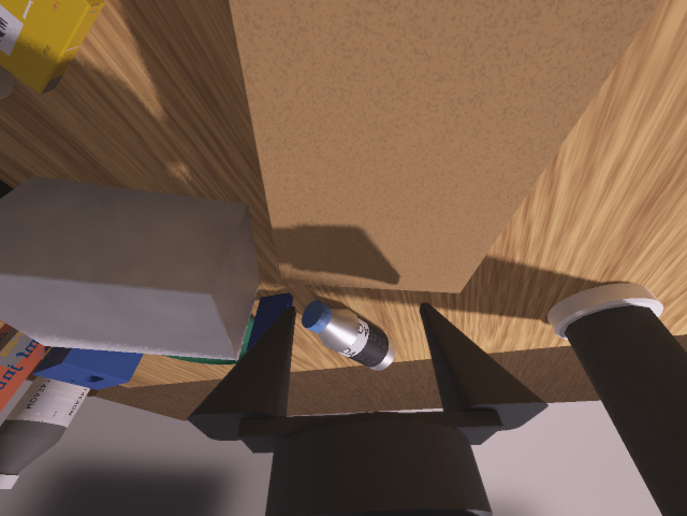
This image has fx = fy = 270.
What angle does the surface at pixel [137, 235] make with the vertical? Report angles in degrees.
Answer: 0
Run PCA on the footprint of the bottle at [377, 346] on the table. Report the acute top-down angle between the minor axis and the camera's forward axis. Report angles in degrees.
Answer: 50
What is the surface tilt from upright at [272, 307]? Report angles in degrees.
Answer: 0
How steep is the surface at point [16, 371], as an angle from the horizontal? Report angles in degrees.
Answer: 90
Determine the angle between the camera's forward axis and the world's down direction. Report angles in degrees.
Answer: 49
